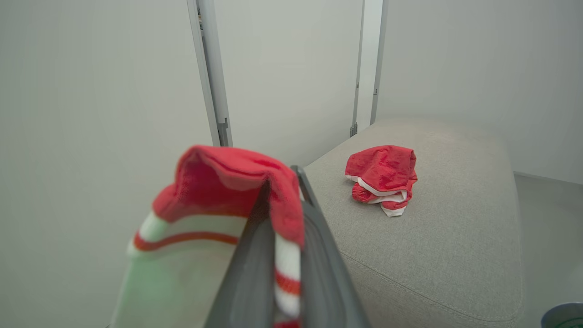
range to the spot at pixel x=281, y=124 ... 947 millimetres
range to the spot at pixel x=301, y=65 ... 958 millimetres
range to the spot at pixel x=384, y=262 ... 382 millimetres
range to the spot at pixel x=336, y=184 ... 576 millimetres
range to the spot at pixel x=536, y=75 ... 938 millimetres
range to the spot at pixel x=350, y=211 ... 484 millimetres
